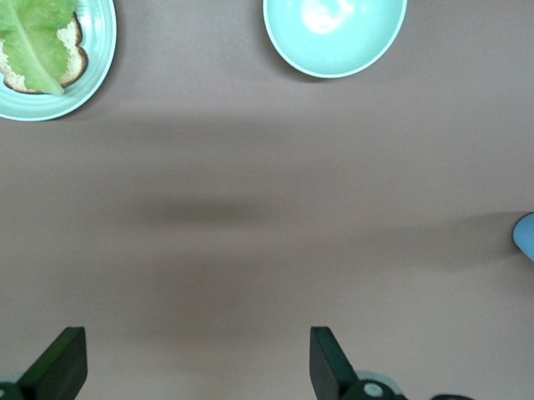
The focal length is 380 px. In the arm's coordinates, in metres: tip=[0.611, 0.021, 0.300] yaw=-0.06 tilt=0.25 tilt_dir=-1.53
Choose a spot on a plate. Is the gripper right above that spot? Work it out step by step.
Plate: at (334, 5)
Going straight down, the gripper lands at: (206, 158)
Gap right in the picture ≈ 0.139 m
Gap up in the picture ≈ 0.164 m
Picture right, in the arm's axes = (cos(yaw), sin(yaw)) = (cos(-0.06), sin(-0.06)) = (0.998, -0.060)
Picture up, in the arm's axes = (-sin(yaw), cos(yaw)) = (0.060, 0.998)
Move = gap right × picture right + gap up × picture up = 0.139 × (0.998, -0.060) + 0.164 × (0.060, 0.998) = (0.149, 0.155) m
Goal = tip + move = (0.611, 0.021) + (0.149, 0.155) = (0.760, 0.176) m
Length of the move = √(0.149² + 0.155²) = 0.215 m
Lined up (within 0.02 m)? 0.215 ≥ 0.02, so no
